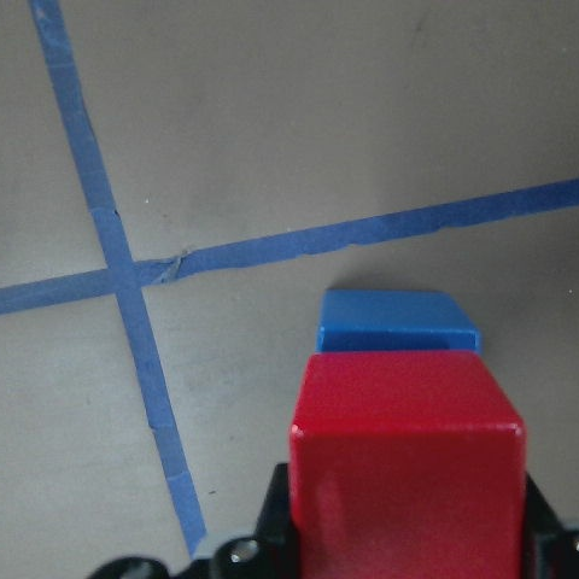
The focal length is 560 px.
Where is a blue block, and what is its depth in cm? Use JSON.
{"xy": [362, 320], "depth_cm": 17.4}
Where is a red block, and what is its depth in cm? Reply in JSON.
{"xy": [408, 439], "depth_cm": 12.0}
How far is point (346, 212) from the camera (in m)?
0.208
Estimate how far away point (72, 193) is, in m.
0.204
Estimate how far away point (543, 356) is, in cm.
22.2
